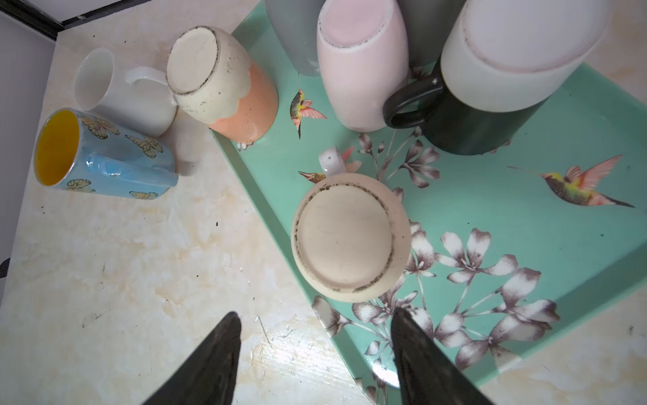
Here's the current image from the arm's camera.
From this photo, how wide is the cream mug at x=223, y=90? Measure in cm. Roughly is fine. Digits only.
8
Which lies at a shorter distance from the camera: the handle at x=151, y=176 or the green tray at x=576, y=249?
green tray
